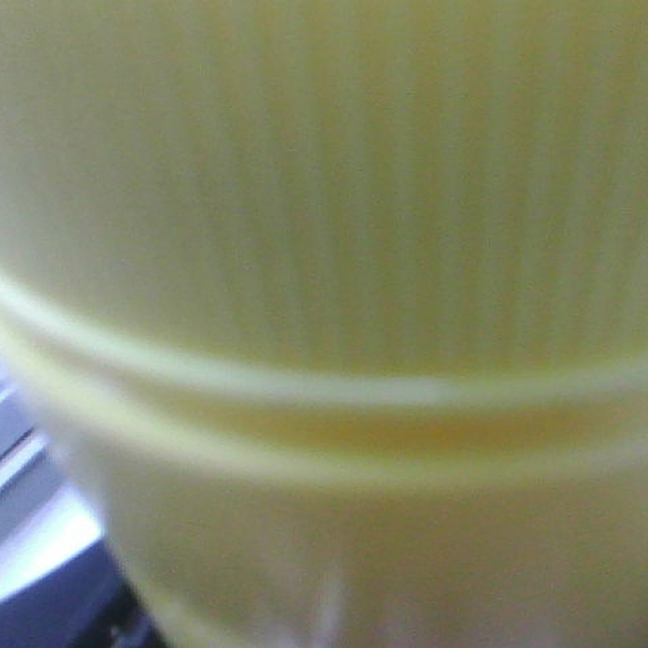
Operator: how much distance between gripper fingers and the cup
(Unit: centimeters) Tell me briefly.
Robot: Close to 3.2 cm.
